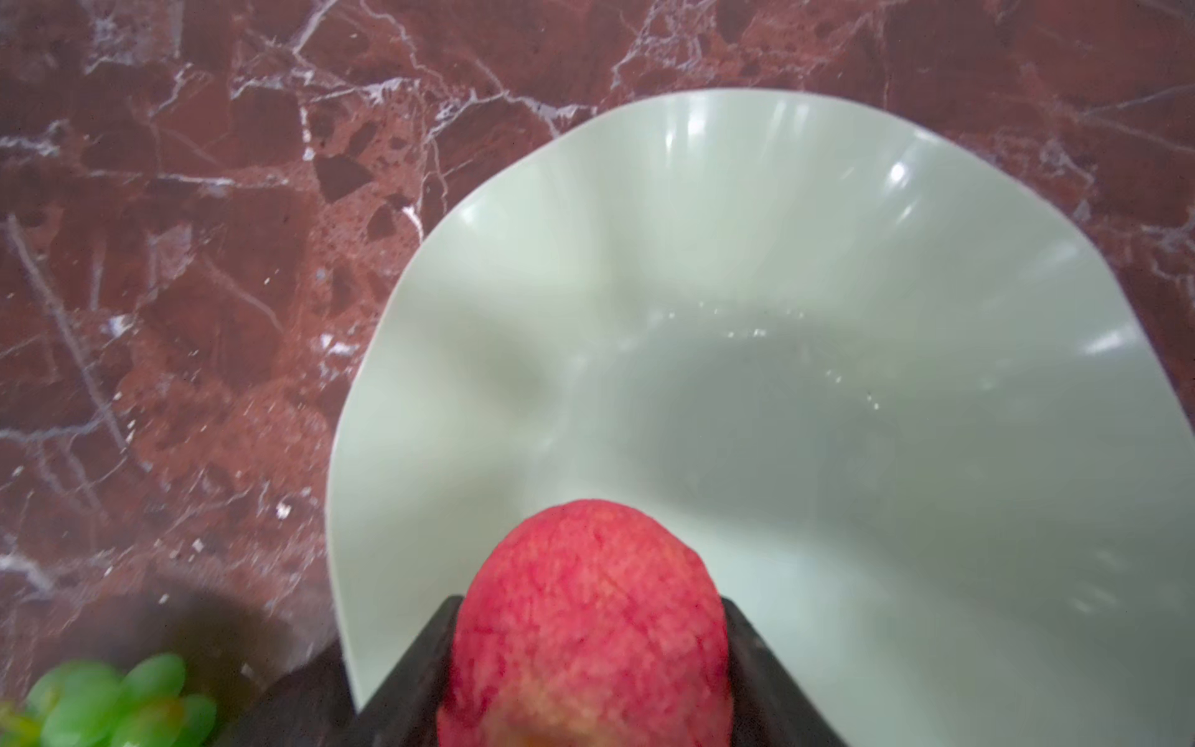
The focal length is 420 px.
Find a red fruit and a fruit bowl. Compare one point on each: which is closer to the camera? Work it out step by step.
Red fruit: at (591, 657), depth ≈ 6.7 cm
Fruit bowl: at (753, 320), depth ≈ 16.4 cm
Compare the depths: 6.7 < 16.4
Closer to the camera: red fruit
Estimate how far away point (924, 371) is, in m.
0.14
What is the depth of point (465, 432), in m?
0.15
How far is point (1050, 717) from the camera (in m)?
0.11
